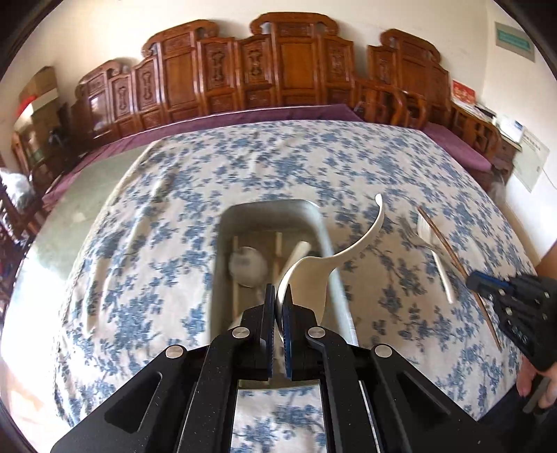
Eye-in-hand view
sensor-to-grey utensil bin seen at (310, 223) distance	0.285 m.
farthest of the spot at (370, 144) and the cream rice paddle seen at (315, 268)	The spot at (370, 144).
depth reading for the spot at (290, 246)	0.286 m.
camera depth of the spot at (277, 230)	0.301 m.
